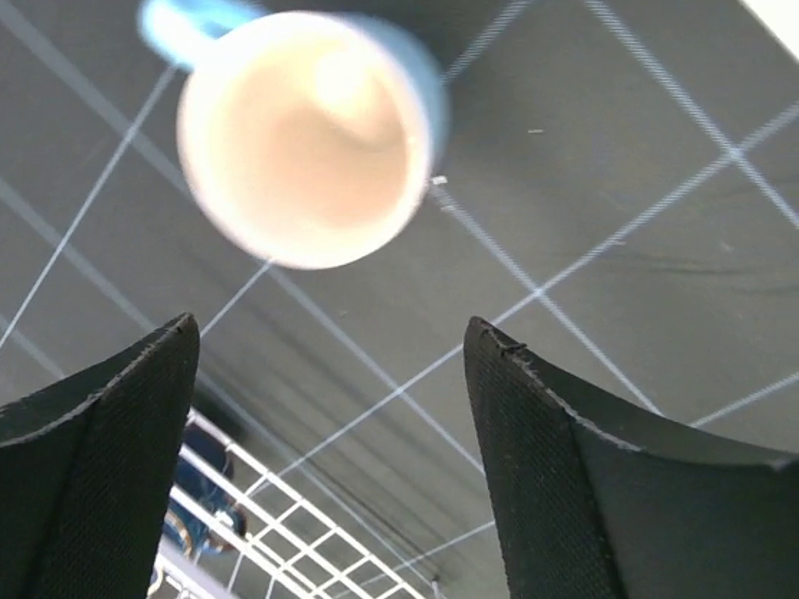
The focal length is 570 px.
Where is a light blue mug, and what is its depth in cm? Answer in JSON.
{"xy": [314, 111], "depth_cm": 26.9}
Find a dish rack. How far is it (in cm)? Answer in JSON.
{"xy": [295, 555], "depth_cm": 42.9}
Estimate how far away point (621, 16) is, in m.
0.23
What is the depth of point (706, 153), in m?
0.24
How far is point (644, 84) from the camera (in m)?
0.24
